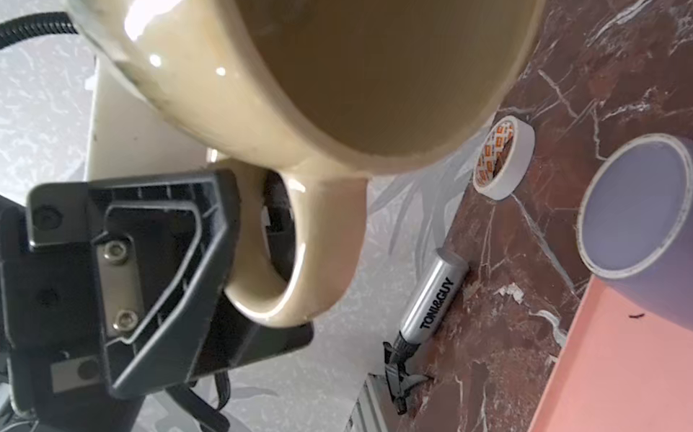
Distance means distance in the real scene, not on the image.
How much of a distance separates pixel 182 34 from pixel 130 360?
0.357 feet

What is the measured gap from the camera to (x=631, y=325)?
304mm

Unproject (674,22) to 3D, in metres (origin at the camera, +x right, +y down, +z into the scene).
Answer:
(0.272, -0.151, 0.369)

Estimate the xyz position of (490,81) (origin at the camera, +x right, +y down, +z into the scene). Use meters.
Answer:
(0.033, -0.029, 0.107)

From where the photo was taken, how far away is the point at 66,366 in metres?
0.169

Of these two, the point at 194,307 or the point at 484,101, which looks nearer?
the point at 484,101

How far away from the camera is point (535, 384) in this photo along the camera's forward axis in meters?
0.387

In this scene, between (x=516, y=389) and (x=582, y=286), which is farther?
(x=516, y=389)

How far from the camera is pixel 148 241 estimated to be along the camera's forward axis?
0.546 feet

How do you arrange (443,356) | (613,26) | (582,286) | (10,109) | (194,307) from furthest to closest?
(10,109), (443,356), (613,26), (582,286), (194,307)

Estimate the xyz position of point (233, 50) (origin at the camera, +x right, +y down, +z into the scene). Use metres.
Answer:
(-0.016, -0.023, 0.074)

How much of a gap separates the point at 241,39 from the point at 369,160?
0.099 feet

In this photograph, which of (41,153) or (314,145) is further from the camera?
(41,153)

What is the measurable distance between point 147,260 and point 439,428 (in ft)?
1.426

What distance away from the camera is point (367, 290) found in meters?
0.770

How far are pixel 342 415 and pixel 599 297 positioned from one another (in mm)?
559

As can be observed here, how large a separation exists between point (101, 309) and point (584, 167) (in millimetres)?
398

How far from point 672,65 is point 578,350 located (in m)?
0.224

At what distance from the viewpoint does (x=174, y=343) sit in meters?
0.147

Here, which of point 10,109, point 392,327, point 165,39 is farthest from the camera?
point 392,327

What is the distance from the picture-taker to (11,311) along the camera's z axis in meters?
0.165

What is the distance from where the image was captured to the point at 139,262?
0.539 ft

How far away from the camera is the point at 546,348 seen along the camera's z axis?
38.8 centimetres
